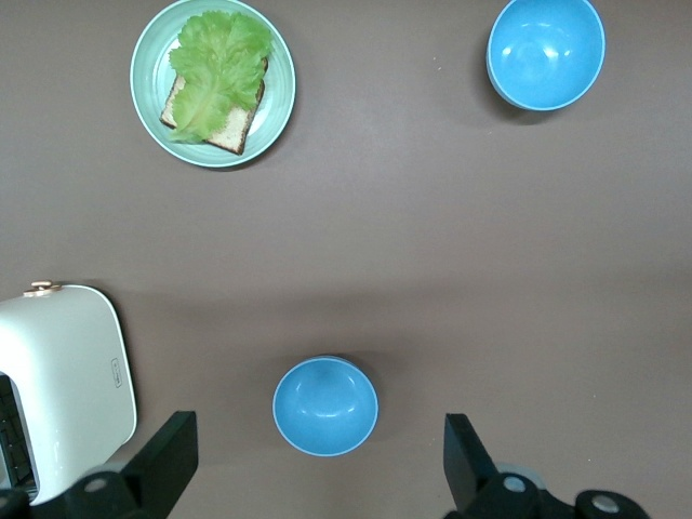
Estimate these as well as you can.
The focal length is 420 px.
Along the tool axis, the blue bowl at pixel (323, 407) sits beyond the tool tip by 40 cm.
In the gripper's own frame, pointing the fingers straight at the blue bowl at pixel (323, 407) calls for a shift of 3 cm left and 17 cm down.
